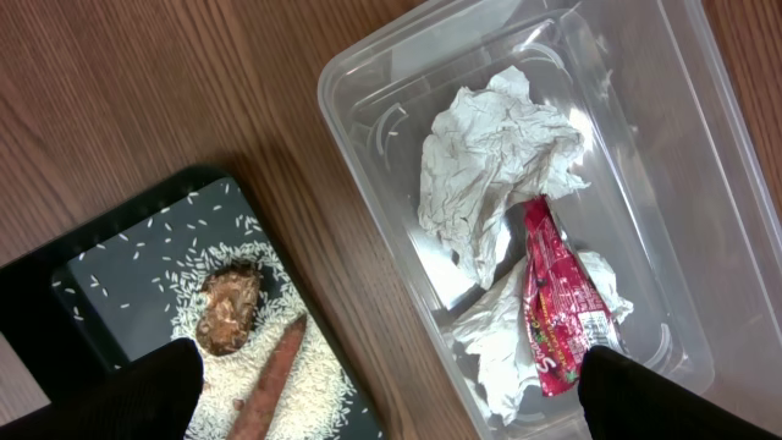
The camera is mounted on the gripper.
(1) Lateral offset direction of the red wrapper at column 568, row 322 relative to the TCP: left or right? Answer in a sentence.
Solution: Relative to my fingers, the red wrapper at column 568, row 322 is on my right.
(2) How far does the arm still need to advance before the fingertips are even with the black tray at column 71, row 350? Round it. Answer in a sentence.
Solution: Looking down the gripper's axis, the fingertips are behind the black tray at column 71, row 350 by 15 cm.
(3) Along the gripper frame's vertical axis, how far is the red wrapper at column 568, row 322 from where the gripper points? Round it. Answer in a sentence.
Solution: The up/down offset of the red wrapper at column 568, row 322 from the tool axis, in the gripper's frame, is 11 cm down.
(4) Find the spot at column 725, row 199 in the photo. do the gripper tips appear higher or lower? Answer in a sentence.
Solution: In the photo, the gripper tips appear lower than the spot at column 725, row 199.
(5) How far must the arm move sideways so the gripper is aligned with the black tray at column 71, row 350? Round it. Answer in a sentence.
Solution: Measured sideways from the fingers, the position of the black tray at column 71, row 350 is 24 cm left.
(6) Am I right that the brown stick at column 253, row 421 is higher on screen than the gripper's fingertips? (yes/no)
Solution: No.
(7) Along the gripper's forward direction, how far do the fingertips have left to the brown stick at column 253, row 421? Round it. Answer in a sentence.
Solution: In the pointing direction, the distance still to close between the jaws and the brown stick at column 253, row 421 is 12 cm.
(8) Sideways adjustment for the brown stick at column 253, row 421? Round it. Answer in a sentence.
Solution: Lining my fingers up with the brown stick at column 253, row 421 takes a sideways move of 10 cm left.
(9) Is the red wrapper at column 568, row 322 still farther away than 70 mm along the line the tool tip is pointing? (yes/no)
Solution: yes
